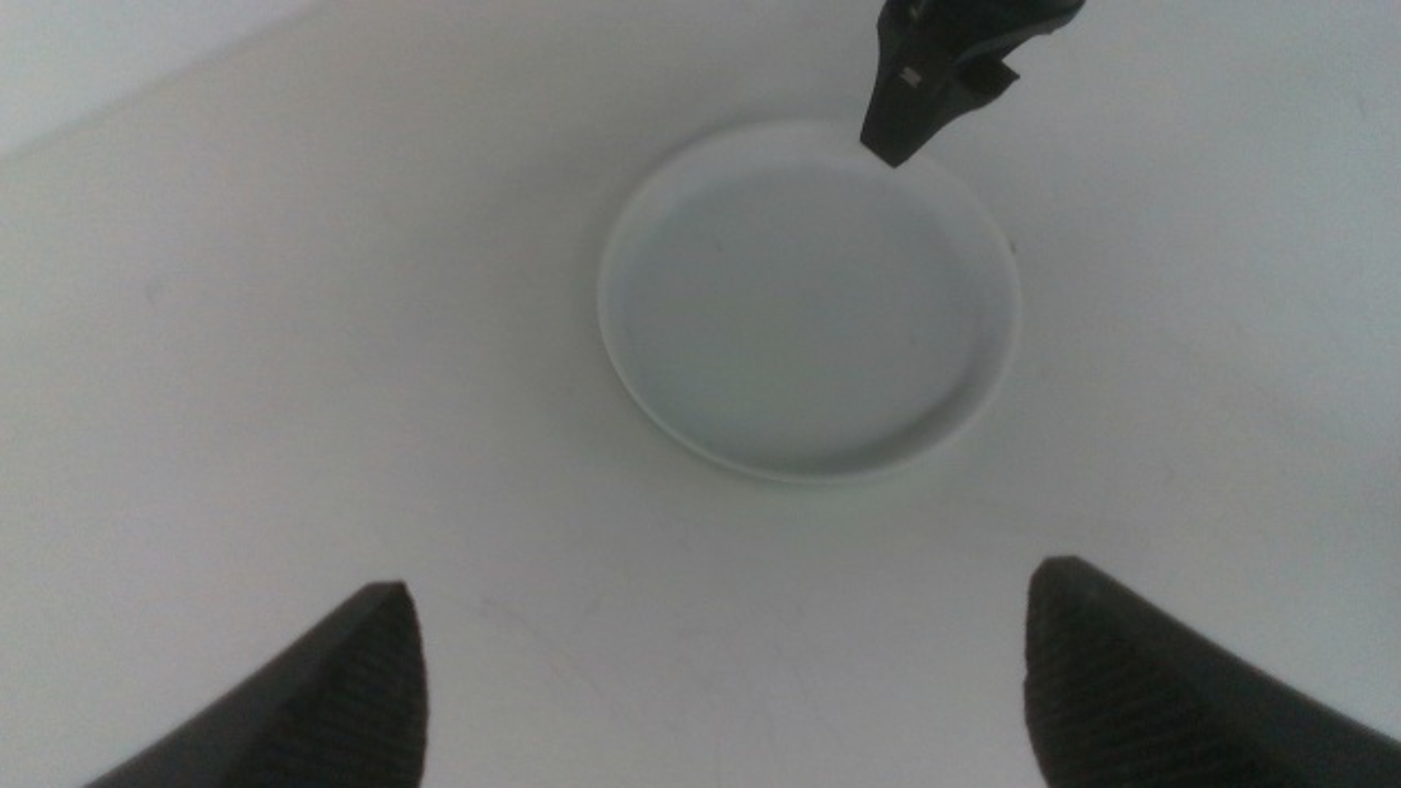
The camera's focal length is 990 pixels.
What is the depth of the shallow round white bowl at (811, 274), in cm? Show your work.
Real size: about 20.0 cm
Opposite edges: (598, 302), (1016, 302)
Apparent size = 1016 - 598 = 418 px
Depth = focal length * real size / apparent size = 990 * 20.0 / 418 = 47.4 cm
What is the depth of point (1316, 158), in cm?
52.1
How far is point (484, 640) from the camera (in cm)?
40.9
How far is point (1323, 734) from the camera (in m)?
0.078
